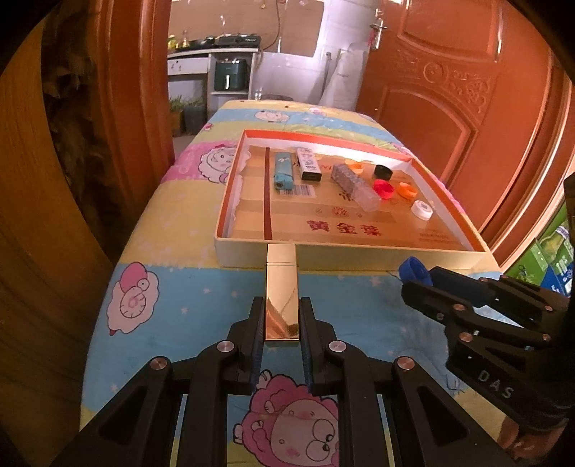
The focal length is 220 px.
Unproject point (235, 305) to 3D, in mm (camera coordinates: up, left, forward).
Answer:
(-43, 35, 155)

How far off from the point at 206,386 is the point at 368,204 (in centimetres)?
23.6

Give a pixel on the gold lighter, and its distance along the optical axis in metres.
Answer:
[281,291], 0.121 metres

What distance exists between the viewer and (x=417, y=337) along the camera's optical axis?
5.92 inches

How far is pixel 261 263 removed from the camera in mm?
171

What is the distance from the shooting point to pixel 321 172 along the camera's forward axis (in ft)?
0.88

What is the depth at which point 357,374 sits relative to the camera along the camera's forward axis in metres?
0.06

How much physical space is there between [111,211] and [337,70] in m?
1.73

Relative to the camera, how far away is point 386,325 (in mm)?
157

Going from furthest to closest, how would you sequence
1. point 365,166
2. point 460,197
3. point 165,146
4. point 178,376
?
point 460,197 > point 365,166 > point 165,146 > point 178,376

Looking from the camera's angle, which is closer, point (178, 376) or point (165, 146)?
point (178, 376)

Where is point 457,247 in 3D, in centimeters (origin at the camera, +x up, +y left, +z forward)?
(-0.2, -22.1, 21.8)

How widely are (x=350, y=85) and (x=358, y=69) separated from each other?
0.15 m

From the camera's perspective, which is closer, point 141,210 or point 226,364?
point 226,364

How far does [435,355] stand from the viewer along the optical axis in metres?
0.14

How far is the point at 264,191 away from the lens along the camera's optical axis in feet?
0.81

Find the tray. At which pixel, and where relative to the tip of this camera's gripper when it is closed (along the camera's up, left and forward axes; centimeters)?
[359, 257], offset (2.5, -6.2, 4.1)

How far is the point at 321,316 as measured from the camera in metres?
0.16

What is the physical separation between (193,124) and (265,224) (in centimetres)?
182.5
